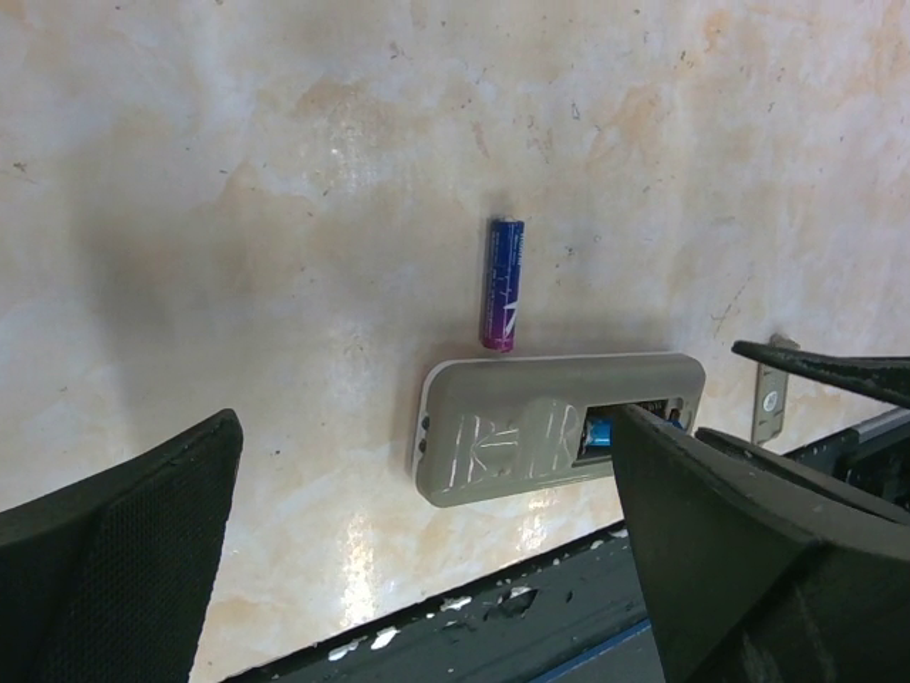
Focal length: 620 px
Input: How far should I advance the hand so its fingertips are level with the purple battery? Report lengths in inches. Format: JSON
Output: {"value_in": 2.7}
Input: How far to the side of the end effector does the purple battery lie? Report lengths in inches. Format: JSON Positive means right.
Output: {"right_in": 0.9}
